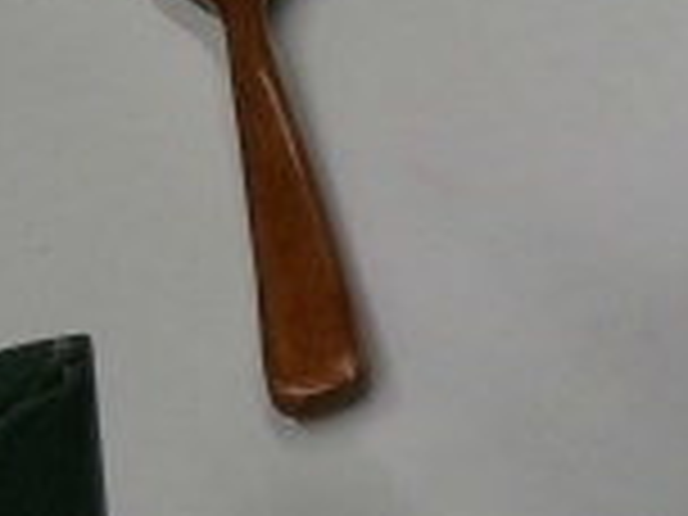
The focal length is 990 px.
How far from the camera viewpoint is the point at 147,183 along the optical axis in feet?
0.67

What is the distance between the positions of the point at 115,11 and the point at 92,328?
0.338 ft

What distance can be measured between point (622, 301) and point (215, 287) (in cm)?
7.1

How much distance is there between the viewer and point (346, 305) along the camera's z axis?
161mm

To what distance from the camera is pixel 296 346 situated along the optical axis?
15.6 cm

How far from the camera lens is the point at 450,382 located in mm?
151

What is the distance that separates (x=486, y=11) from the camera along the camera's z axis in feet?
0.70

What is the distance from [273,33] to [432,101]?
49mm

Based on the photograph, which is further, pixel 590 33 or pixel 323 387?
pixel 590 33

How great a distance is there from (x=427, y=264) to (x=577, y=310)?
1.10 inches

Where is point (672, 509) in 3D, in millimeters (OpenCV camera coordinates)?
(44, 34, 127)

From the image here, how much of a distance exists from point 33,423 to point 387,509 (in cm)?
7.7

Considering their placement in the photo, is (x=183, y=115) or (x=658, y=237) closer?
(x=658, y=237)

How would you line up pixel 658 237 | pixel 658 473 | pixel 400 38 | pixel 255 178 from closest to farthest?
pixel 658 473 < pixel 658 237 < pixel 255 178 < pixel 400 38

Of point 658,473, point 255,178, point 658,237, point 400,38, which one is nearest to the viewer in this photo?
point 658,473

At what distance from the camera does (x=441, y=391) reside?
15.1 centimetres

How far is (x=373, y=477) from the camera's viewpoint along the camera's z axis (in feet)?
0.47

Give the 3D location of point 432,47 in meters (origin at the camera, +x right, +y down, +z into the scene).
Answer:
(0.019, -0.044, 0.210)

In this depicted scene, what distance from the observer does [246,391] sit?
161 mm

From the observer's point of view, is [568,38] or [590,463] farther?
[568,38]

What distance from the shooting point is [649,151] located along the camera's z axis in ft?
0.57

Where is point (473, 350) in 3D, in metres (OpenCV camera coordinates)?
(0.021, 0.015, 0.154)

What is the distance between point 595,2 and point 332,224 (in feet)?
0.25
